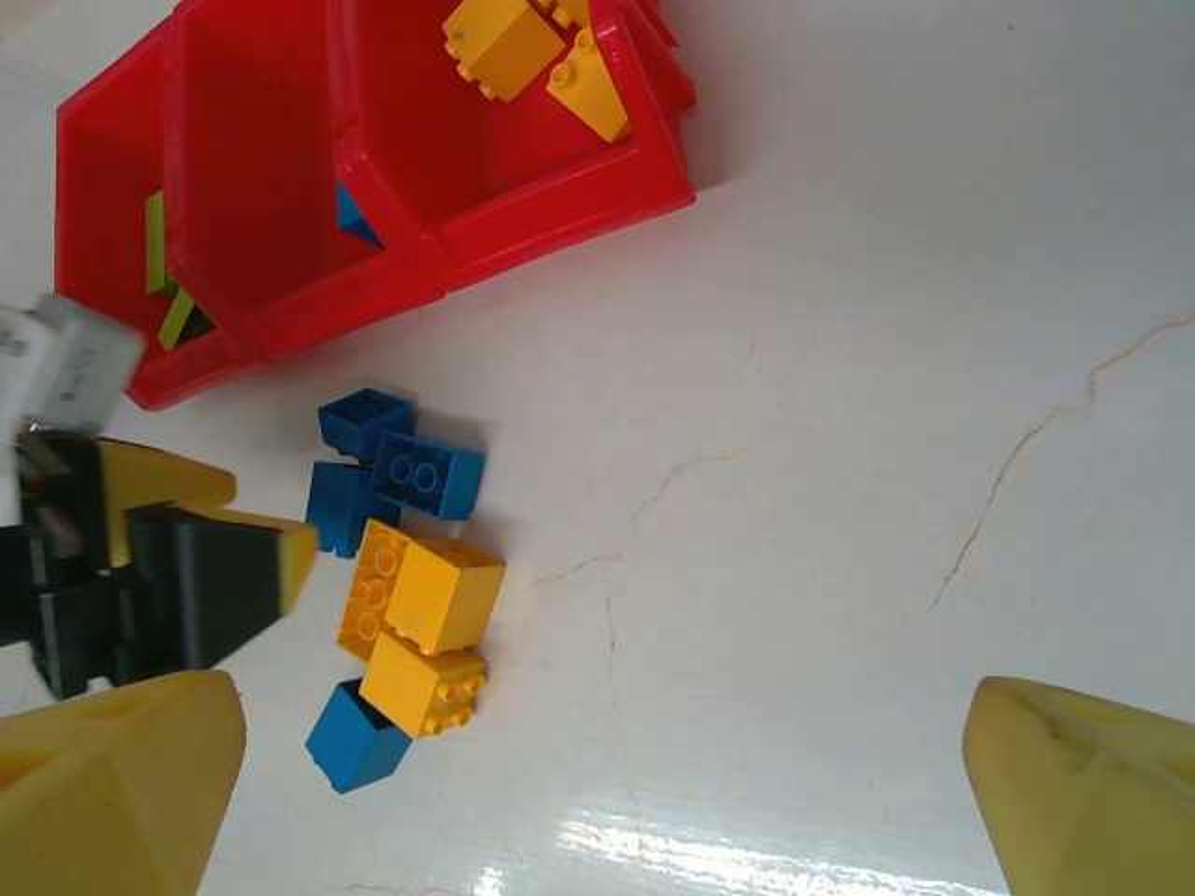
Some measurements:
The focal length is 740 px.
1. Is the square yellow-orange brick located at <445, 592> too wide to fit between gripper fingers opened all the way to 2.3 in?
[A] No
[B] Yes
A
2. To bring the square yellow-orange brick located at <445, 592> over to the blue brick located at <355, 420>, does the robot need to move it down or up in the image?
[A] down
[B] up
B
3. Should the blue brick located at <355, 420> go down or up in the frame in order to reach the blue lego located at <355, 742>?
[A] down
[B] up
A
